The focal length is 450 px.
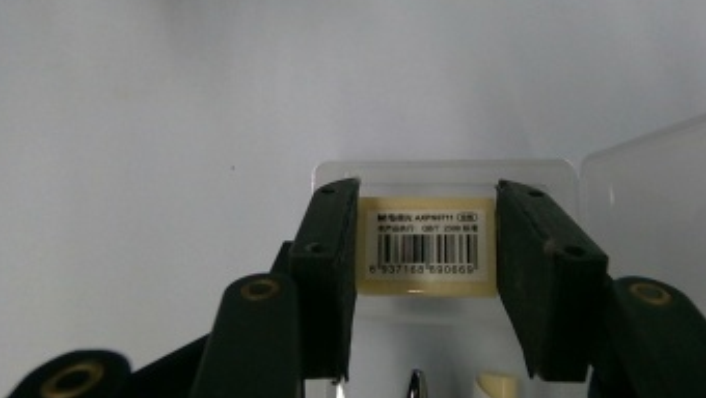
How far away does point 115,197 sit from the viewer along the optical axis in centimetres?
16.2

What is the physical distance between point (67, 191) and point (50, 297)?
3.6 cm

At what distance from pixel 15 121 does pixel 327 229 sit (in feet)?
0.519

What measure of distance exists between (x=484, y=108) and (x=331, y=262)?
95 millimetres

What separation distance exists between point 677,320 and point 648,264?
8.0 cm

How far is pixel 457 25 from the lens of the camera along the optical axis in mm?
152

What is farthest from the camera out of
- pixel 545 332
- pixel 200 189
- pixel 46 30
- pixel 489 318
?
pixel 46 30

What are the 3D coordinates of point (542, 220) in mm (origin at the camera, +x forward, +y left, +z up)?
(78, -34, -4)

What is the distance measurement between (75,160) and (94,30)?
53mm

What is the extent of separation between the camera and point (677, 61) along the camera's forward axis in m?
0.137

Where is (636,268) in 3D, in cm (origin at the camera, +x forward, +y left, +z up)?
(12.7, -8.3, -2.0)

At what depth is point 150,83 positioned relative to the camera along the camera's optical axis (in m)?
0.169

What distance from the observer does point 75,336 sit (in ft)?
0.507

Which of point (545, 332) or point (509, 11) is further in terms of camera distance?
point (509, 11)

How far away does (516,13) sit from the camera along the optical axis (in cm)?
15.0

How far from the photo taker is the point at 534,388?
12.7cm

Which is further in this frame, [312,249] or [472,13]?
[472,13]

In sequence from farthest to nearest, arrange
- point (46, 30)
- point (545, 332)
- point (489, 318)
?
1. point (46, 30)
2. point (489, 318)
3. point (545, 332)

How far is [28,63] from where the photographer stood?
18.0cm

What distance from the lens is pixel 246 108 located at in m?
0.160

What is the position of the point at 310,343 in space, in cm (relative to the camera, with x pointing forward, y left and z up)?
(7.6, 0.7, -2.4)

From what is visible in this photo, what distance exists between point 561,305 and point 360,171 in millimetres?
89

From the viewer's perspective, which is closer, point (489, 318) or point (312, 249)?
point (312, 249)
